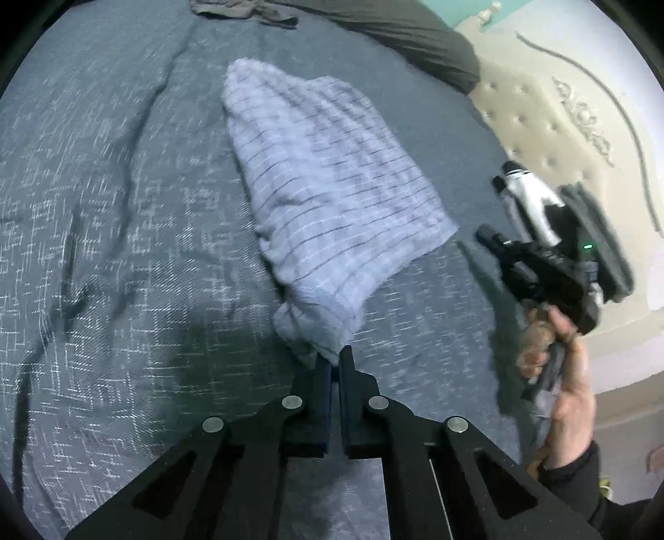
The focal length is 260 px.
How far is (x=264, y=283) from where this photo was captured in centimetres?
15.1

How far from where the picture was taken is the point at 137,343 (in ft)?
0.333

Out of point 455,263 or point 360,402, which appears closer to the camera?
point 360,402

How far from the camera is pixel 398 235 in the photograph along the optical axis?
0.722ft

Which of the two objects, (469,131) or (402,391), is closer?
(402,391)

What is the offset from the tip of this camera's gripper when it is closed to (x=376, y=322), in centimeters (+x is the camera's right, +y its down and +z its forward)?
(3.3, -0.5, 5.8)

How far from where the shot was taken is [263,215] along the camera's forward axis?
0.156 m

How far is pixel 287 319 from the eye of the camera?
0.145 m

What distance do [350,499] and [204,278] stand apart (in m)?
0.168

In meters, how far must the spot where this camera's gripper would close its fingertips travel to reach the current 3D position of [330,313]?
0.021

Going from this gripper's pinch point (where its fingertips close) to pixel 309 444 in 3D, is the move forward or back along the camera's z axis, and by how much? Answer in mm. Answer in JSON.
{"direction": "back", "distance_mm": 67}

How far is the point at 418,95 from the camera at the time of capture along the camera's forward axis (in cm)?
47.2

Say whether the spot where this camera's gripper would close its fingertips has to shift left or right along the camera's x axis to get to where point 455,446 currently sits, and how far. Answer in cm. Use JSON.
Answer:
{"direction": "right", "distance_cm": 3.4}

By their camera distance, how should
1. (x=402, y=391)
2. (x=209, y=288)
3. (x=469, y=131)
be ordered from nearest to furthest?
1. (x=209, y=288)
2. (x=402, y=391)
3. (x=469, y=131)

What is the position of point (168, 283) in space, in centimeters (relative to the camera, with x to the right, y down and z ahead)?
(-8.9, 0.0, 11.9)

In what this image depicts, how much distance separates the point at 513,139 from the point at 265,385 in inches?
39.67

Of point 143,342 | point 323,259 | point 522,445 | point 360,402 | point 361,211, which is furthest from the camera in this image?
point 522,445

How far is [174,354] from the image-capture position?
0.367 ft

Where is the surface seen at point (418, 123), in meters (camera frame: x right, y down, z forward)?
(0.156, -0.288, 0.381)

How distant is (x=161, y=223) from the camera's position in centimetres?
12.4

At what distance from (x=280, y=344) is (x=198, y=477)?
0.104 meters

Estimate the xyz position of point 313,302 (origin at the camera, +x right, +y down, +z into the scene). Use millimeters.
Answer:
(-10, 11, 139)

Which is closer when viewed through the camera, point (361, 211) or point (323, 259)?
point (323, 259)

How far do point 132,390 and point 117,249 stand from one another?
77 mm

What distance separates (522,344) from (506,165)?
429 millimetres

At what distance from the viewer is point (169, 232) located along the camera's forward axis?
0.414 ft

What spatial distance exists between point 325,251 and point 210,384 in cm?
10.3
